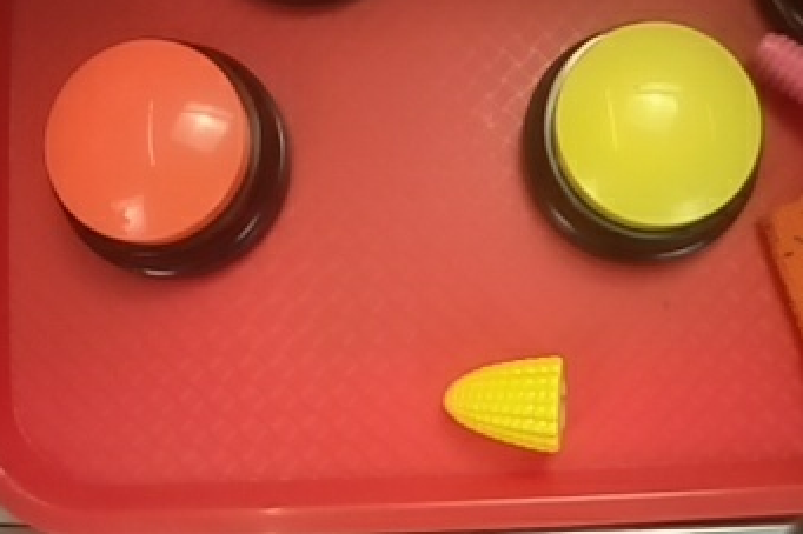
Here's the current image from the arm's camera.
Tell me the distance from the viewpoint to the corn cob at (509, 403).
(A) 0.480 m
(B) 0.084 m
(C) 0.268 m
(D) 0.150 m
(C)
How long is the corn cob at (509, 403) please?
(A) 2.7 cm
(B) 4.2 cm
(B)
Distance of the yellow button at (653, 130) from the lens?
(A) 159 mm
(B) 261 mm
(B)
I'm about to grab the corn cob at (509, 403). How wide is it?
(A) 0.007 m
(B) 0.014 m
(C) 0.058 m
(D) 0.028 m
(D)
